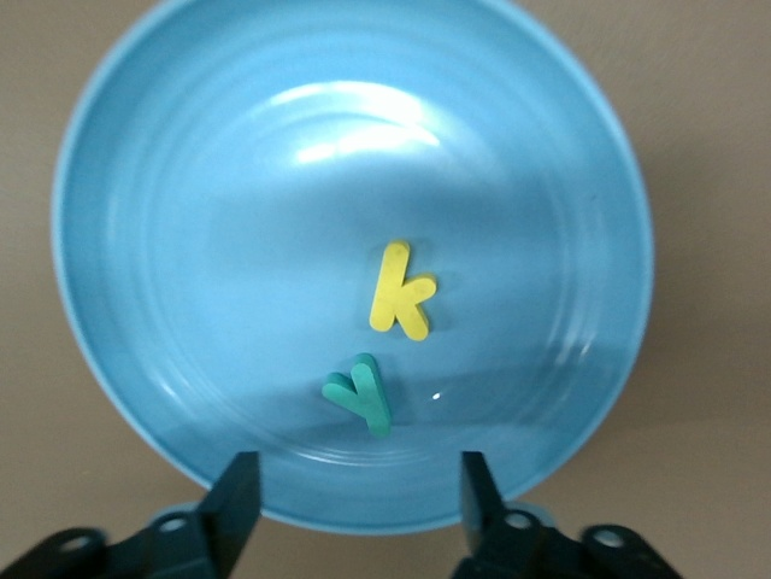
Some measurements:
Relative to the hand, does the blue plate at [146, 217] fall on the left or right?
Left.
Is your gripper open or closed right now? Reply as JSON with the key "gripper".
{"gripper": "open"}
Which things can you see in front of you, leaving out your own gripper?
I can see a blue plate, a yellow letter K and a green letter Y.
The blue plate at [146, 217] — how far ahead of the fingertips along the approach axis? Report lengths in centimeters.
Approximately 1.0 cm.
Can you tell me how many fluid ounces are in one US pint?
16 fluid ounces
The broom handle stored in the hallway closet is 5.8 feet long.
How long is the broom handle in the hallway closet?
The broom handle is 5.8 feet long.
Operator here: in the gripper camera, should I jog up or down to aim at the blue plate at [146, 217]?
Up.
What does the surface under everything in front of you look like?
It is a plain, tan-brown surface.
